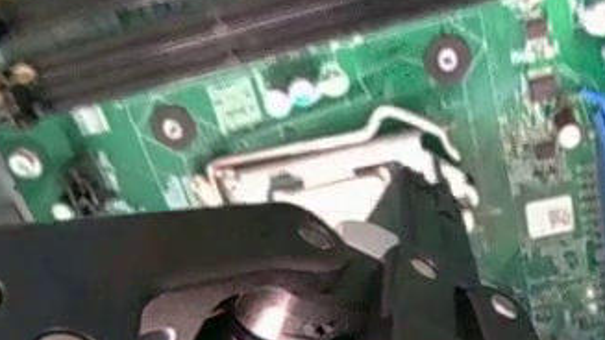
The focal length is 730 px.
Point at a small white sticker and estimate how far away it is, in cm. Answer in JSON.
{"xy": [546, 215], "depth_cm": 21.0}
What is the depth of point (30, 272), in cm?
8.0
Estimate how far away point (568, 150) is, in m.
0.20
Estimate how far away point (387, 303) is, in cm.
10.8
